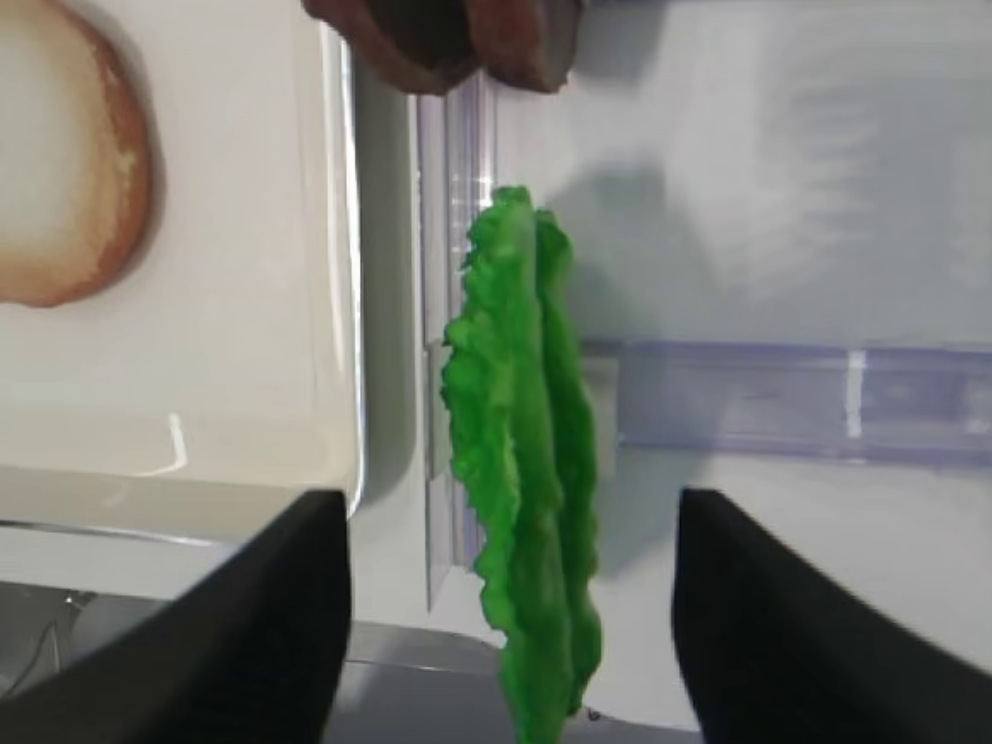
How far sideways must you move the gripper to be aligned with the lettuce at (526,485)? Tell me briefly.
Around 3 millimetres to the right.
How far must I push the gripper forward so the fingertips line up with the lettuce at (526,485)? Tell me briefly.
40 millimetres.
